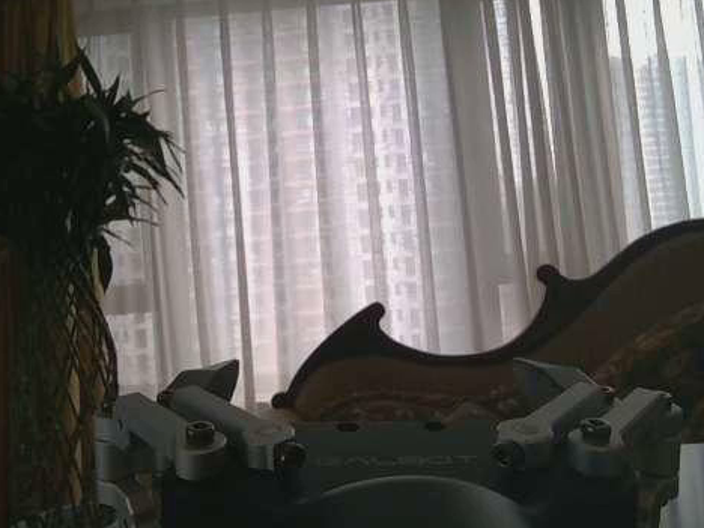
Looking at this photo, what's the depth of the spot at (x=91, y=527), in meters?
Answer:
1.735 meters
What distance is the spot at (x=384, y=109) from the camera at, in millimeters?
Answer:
2430 millimeters
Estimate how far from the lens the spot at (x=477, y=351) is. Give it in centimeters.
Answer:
239.9 centimeters
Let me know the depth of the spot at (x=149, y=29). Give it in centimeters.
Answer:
245.0 centimeters
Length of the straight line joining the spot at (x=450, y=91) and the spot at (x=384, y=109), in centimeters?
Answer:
28.6 centimeters
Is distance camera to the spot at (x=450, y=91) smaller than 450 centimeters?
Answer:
yep
